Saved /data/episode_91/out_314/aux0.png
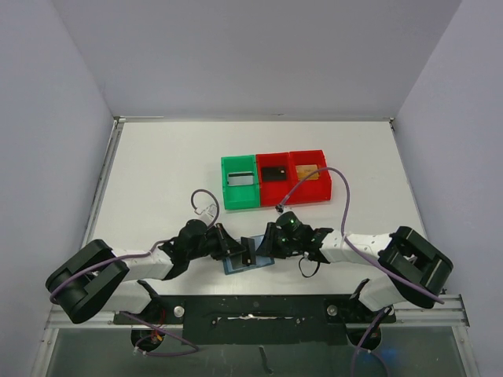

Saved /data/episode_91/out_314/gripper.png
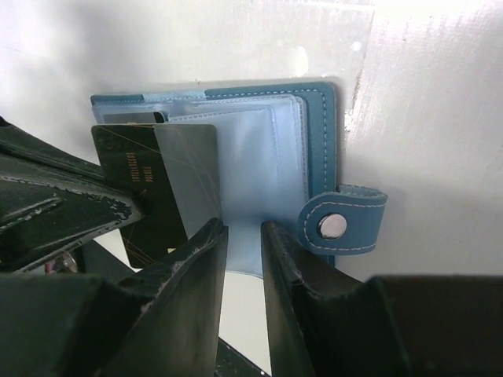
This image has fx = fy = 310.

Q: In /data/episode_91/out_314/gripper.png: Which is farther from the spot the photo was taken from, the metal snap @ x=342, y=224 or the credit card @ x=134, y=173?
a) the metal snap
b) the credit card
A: b)
